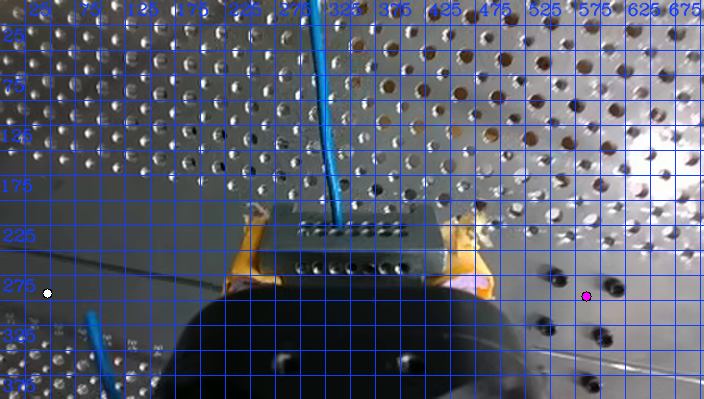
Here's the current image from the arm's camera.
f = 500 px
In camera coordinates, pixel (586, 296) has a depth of 0.28 meters.
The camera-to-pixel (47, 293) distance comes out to 0.36 meters.
